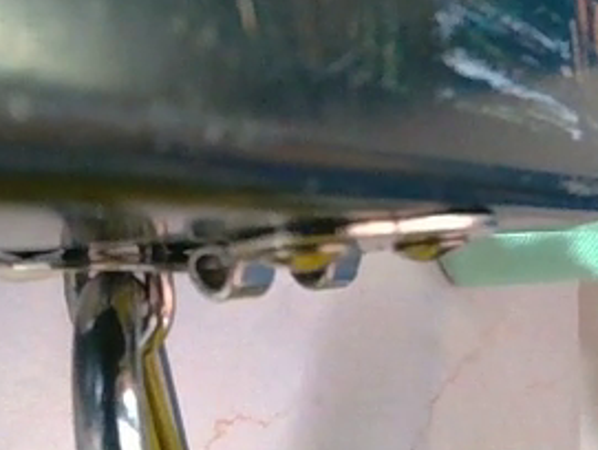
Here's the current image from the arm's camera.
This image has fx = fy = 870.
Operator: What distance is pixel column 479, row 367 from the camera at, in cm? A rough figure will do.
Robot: 38 centimetres
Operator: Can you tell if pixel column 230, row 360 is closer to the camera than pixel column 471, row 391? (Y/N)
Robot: Y
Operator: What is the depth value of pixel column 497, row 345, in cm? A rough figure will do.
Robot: 41 centimetres
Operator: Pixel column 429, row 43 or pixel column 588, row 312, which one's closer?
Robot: pixel column 429, row 43
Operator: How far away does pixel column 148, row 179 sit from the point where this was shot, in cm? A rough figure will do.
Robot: 4 centimetres
